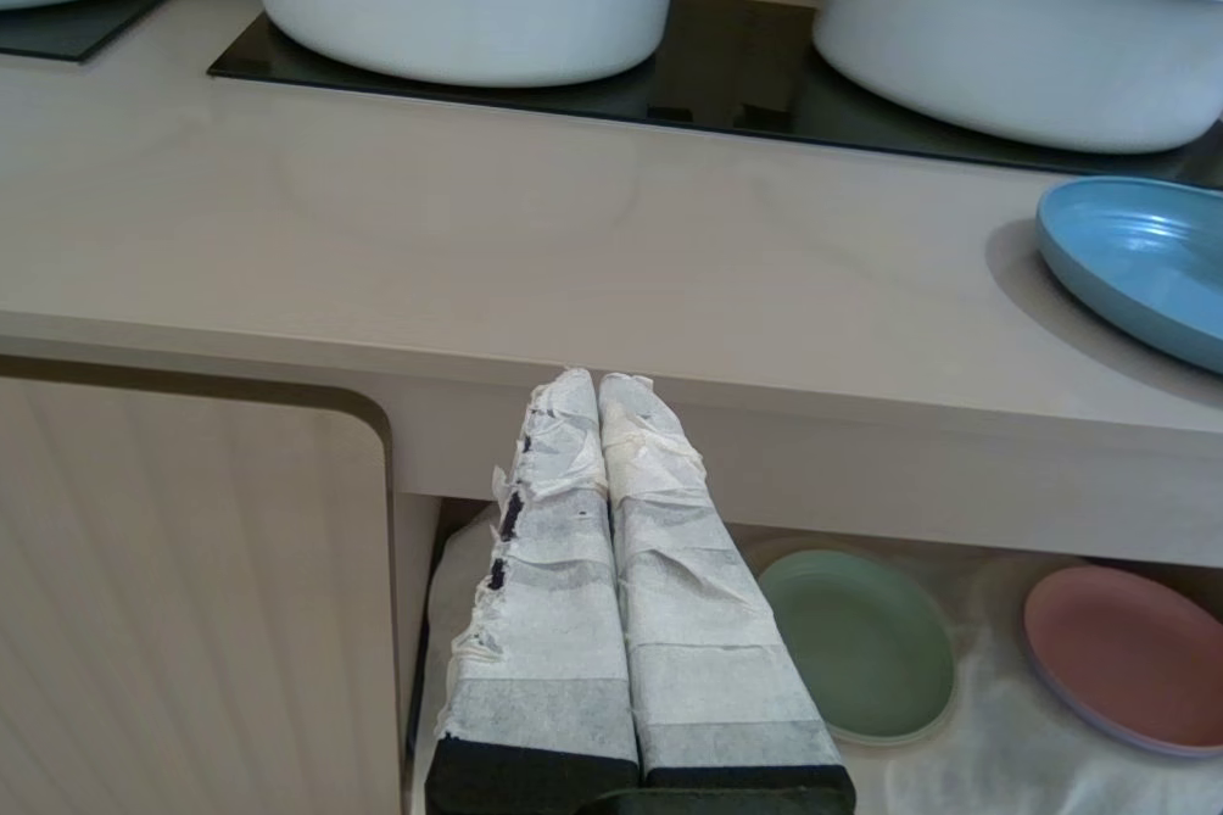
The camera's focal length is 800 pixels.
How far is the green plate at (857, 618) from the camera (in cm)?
74.7
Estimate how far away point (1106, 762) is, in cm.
70.9
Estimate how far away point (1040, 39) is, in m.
0.54
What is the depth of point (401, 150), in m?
0.49
